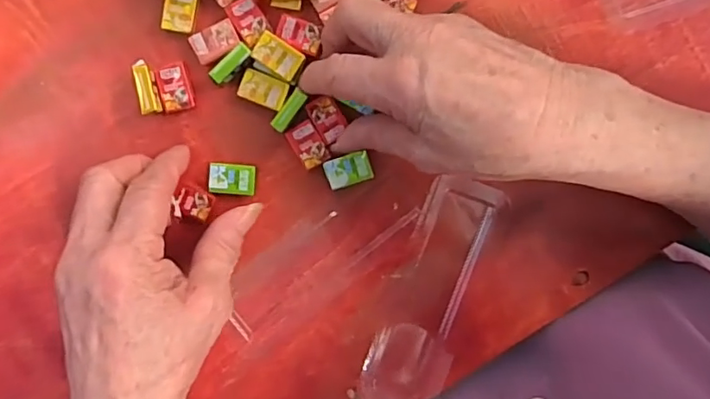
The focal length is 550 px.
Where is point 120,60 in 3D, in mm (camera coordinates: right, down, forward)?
(-131, -77, 300)

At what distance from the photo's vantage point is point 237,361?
32.4 cm

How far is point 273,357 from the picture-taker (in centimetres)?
32.5

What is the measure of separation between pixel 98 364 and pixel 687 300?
29.7 cm

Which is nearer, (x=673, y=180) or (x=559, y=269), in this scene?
(x=673, y=180)

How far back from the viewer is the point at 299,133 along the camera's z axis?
0.989 feet

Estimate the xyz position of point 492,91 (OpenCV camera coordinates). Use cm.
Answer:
(5.9, -4.6, 23.4)

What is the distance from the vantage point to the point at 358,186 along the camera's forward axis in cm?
31.1

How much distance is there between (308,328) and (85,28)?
211 mm

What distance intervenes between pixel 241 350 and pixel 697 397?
0.231m

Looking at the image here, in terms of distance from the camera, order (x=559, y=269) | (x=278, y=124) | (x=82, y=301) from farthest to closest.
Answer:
1. (x=559, y=269)
2. (x=278, y=124)
3. (x=82, y=301)

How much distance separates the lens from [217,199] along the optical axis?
30.7 cm

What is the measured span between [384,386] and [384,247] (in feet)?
0.263

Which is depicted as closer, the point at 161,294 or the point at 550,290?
the point at 161,294

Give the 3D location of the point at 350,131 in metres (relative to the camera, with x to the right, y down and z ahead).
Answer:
(-0.003, -0.037, 0.295)

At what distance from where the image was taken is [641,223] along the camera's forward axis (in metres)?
0.319

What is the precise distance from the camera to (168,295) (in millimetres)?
251

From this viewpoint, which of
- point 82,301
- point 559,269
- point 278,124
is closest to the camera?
point 82,301

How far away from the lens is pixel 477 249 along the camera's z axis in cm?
31.6

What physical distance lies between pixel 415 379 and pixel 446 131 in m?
0.156

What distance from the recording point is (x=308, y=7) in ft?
0.961

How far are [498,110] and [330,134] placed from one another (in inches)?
4.01
